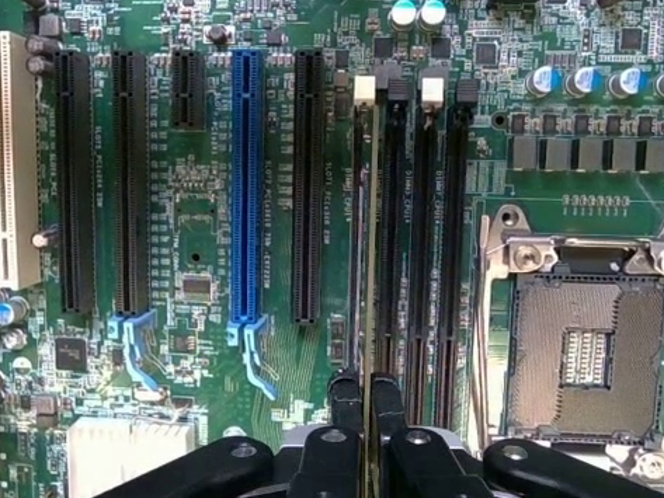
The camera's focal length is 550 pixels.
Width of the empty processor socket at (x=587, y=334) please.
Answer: Around 4.8 centimetres, I'd say.
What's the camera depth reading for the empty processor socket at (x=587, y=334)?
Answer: Close to 18.6 centimetres.
